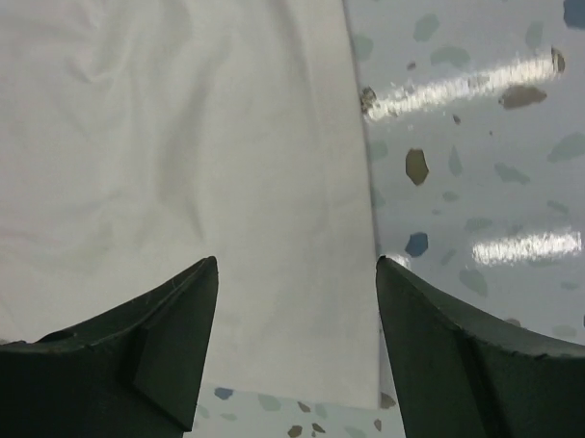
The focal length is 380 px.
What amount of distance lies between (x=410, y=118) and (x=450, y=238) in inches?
2.81

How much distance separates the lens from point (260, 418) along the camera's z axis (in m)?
0.284

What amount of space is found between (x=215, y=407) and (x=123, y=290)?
0.120 meters

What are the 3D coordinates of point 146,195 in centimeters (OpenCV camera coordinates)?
(-10.8, -1.7, 28.4)

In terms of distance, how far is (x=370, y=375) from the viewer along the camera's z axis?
24.6 cm

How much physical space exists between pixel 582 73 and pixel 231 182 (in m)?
0.202

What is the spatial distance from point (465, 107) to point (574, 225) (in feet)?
0.273

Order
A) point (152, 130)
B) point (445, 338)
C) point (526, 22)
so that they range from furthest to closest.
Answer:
1. point (152, 130)
2. point (526, 22)
3. point (445, 338)

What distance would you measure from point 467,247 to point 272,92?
0.148m

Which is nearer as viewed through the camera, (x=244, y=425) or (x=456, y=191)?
(x=456, y=191)

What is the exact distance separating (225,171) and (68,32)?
163 mm

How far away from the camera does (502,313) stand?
8.29 inches

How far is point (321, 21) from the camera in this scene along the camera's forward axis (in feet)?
0.714

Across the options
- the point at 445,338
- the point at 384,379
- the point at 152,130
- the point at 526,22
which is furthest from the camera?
the point at 152,130

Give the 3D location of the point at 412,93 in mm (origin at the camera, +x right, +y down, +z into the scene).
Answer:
(66, -69, 207)

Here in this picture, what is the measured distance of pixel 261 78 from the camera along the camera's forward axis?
0.776 ft

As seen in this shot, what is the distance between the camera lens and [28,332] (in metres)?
0.363

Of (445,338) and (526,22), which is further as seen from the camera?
(526,22)

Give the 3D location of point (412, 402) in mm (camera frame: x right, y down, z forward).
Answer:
(33, 50, 102)

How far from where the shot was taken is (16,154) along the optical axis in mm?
325

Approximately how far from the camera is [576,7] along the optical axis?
17.5cm

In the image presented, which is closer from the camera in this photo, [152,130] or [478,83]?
[478,83]

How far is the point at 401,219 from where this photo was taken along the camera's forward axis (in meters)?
0.222
